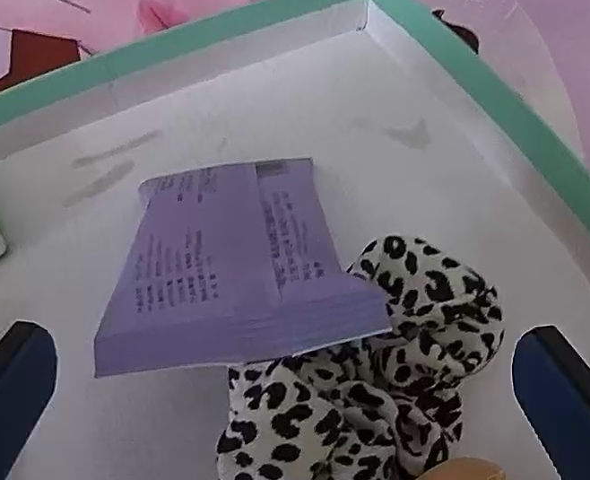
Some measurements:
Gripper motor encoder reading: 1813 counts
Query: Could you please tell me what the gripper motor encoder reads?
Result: The gripper motor encoder reads 1813 counts.
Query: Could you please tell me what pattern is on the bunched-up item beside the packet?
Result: Black-and-white leopard print
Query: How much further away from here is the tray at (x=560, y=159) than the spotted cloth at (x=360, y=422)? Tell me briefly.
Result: Looks like 5.2 cm.
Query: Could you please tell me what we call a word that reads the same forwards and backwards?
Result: A palindrome
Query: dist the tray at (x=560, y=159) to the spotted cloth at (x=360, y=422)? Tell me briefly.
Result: Estimated: 11.5 cm.
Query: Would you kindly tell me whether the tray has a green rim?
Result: Yes, the tray's rim is green.
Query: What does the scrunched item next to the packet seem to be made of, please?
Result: It seems to be made of soft, gathered fabric.
